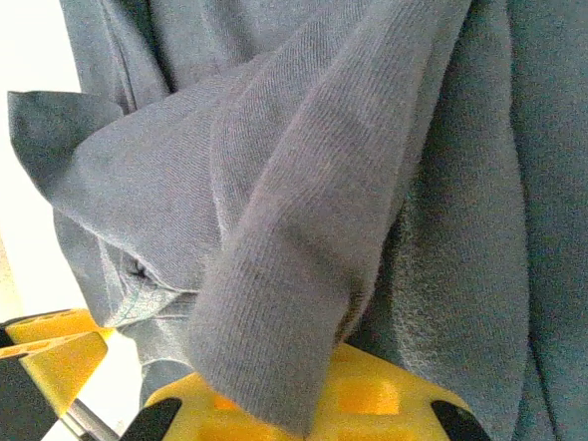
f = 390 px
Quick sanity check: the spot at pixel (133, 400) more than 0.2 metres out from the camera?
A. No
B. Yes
B. Yes
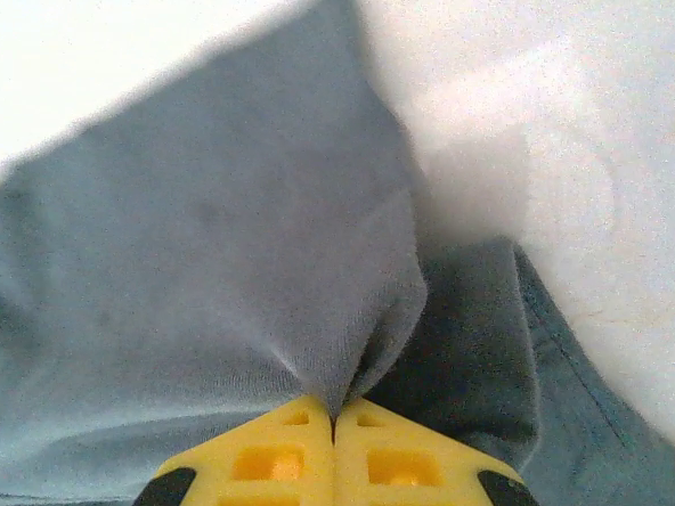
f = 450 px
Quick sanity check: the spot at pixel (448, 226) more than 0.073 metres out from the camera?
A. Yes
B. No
A. Yes
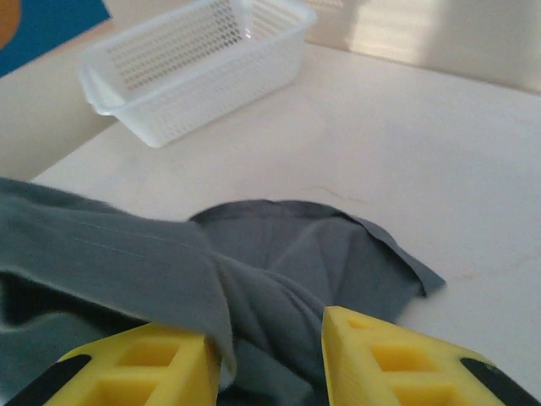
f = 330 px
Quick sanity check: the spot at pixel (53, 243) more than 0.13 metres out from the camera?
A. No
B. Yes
A. No
